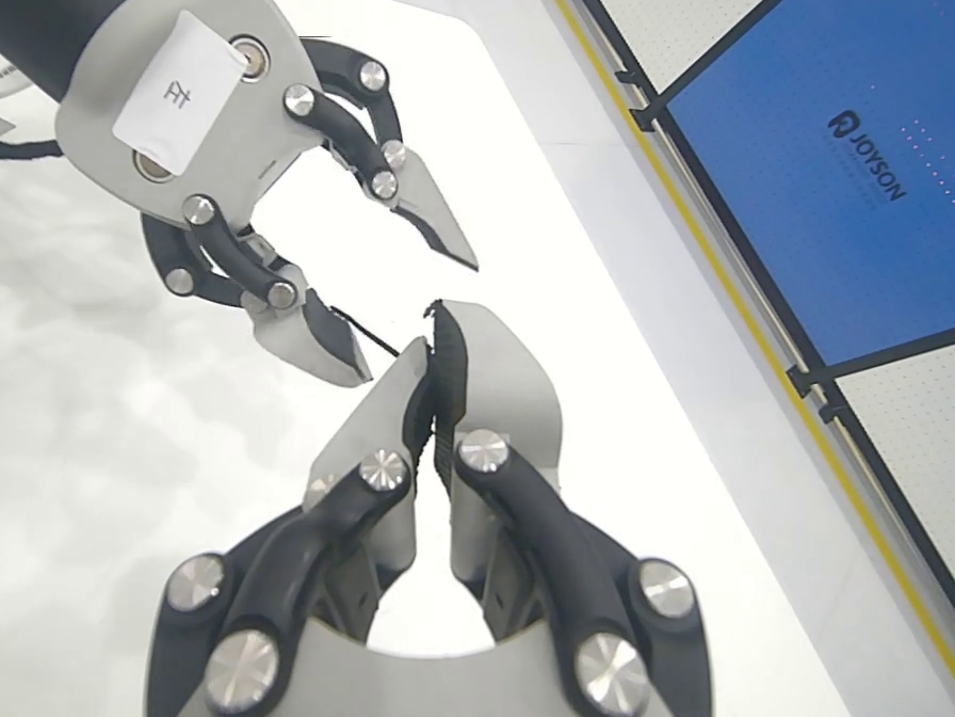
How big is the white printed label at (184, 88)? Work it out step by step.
Physical span ≈ 3.9 cm
Opposite edges: (145, 154), (217, 35)
Span in the image = √((217 − 145)² + (154 − 35)²) = 139 px
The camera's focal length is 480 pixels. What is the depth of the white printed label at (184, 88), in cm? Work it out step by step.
Depth = focal length × physical span / span in the image = 480 × 3.9 / 139 = 13.5 cm
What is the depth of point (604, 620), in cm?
6.1
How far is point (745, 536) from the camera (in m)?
0.500
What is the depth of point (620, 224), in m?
1.894
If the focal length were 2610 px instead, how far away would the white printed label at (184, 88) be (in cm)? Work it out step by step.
Depth = focal length × physical span / span in the image = 2610 × 3.9 / 139 = 73.2 cm
